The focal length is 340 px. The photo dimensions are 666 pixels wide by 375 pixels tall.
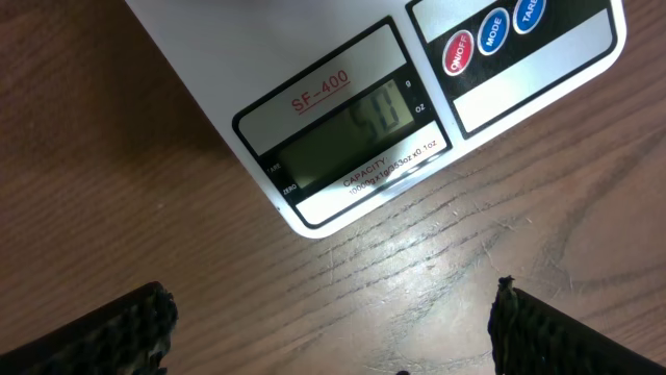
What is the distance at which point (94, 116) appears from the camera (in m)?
0.14

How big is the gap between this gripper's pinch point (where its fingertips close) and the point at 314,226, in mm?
51

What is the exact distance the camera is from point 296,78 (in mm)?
121

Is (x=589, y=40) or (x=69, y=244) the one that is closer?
(x=589, y=40)

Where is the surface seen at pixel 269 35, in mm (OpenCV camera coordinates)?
(-23, -52, 115)

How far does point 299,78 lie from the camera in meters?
0.12

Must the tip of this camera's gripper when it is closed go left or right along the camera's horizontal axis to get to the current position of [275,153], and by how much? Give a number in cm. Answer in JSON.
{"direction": "left", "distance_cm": 2.2}

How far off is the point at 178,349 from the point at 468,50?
194mm

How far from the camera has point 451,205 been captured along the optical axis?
16.1 cm

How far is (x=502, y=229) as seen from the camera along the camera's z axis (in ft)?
0.54

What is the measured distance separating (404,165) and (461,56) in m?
0.04

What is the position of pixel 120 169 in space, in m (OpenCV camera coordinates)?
(-0.094, -0.008, 0.147)

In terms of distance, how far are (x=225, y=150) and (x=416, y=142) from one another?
0.08m

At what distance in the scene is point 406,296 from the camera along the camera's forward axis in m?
0.17

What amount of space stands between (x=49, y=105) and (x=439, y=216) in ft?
0.58

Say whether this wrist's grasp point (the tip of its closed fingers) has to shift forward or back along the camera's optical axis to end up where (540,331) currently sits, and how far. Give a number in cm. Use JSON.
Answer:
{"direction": "back", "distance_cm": 1.8}

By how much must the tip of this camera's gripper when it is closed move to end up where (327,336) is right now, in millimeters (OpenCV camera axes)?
(-3, 44, 82)

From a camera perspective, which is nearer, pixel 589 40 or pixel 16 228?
pixel 589 40

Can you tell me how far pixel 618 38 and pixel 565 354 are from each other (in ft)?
0.41

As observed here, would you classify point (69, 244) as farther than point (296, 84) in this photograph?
Yes

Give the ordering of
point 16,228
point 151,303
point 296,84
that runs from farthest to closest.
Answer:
point 16,228 > point 296,84 > point 151,303

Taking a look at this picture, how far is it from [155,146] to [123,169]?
1.8cm

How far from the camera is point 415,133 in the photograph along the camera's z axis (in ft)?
0.44

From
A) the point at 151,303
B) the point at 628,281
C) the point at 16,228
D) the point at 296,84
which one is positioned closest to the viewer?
the point at 151,303

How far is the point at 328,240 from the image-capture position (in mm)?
162

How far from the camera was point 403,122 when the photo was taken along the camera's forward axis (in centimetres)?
13.1

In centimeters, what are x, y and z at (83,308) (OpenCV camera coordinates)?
(-12.4, 5.9, 16.5)
